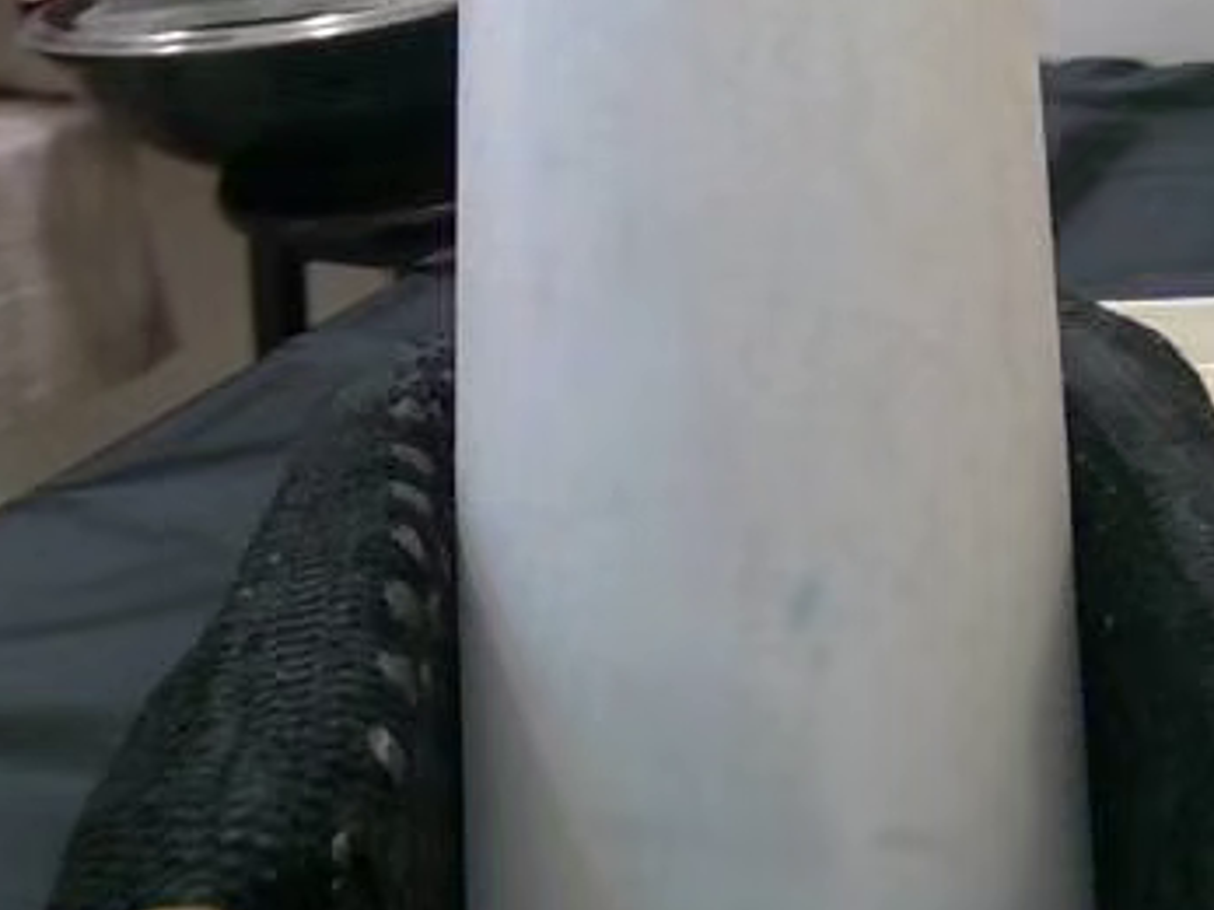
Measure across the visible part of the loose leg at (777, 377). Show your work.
Actual size: about 3.1 cm
Endpoints: (461, 383), (1059, 373)
Apparent size = sqrt((1059 - 461)^2 + (383 - 373)^2) = 598 px
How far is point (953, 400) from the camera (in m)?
0.067
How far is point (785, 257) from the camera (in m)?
0.066
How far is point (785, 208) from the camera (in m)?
0.066
